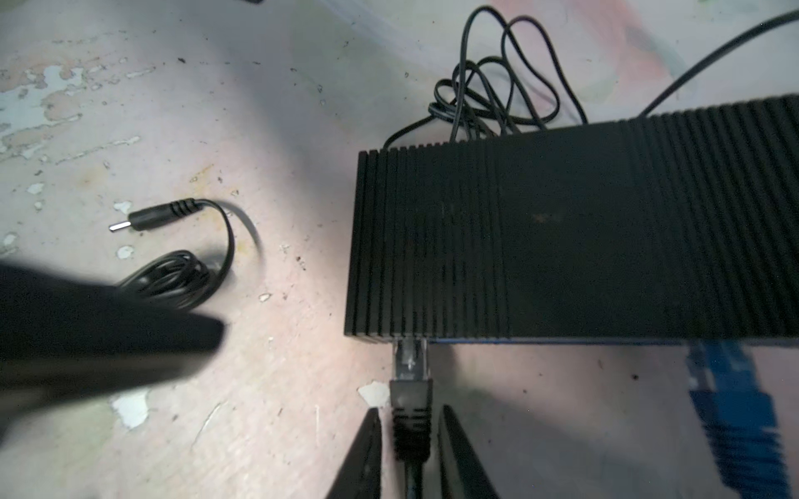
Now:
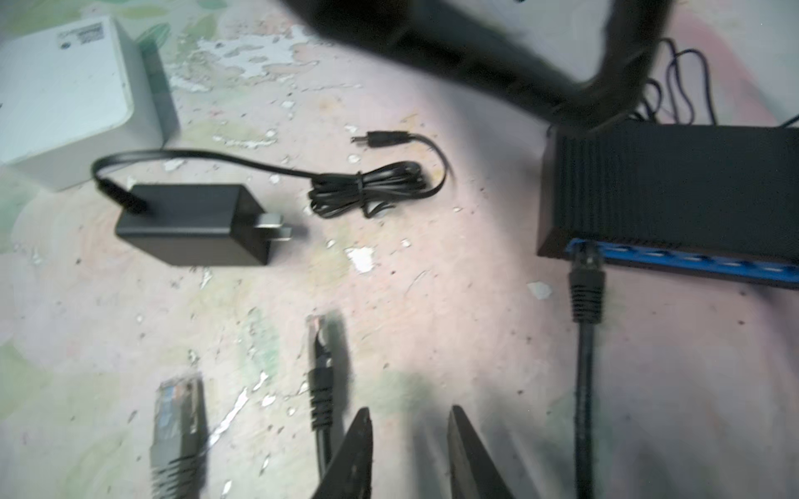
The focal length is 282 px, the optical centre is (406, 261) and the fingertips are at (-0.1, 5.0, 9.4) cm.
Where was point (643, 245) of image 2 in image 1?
[475, 336]
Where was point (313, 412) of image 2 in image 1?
out of view
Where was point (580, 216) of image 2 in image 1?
[382, 309]
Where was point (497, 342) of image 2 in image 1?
[318, 490]
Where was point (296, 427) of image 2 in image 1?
out of view
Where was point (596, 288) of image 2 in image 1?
[417, 410]
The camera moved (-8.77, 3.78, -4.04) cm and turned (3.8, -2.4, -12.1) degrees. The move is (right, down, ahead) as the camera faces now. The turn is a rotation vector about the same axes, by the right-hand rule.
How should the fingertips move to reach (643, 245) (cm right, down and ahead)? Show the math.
In image 1: (475, 336)
Lens distortion: small
Corrected for the turn = (475, 336) rotated by (-3.8, 2.4, 12.1) degrees = (469, 372)
Shift in x = 469 - 643 = -174 px
Pixels from centre = 469 - 406 = 63 px
Depth = (focal length * move right - pixels from centre * move ahead) / shift = (282 * (-8.77) - 63 * (-4.04)) / (-174) = (-2473.14 - (-254.52)) / (-174) = -2218.62 / (-174) = 12.8 cm
Right of the camera = (x - centre x) * depth / focal length = (643 - 406) * 12.8 / 282 = 10.8 cm
Down from the camera = (y - centre y) * depth / focal length = (245 - 261) * 12.8 / 282 = -0.7 cm
Offset = (right, down, depth) - fingertips = (10.8, -0.7, 12.8) - (-0.1, 5.0, 9.4) = (10.9, -5.7, 3.4) cm
Between the fingers? no
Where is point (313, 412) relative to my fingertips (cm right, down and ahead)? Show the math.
In image 1: out of view, so can't triangulate
Depth: about 11.4 cm
Right of the camera: about -3.8 cm
Down from the camera: about 5.7 cm
Offset = (right, down, depth) - fingertips = (-3.8, 5.7, 11.4) - (-0.1, 5.0, 9.4) = (-3.7, 0.7, 2.0) cm
Between the fingers? maybe
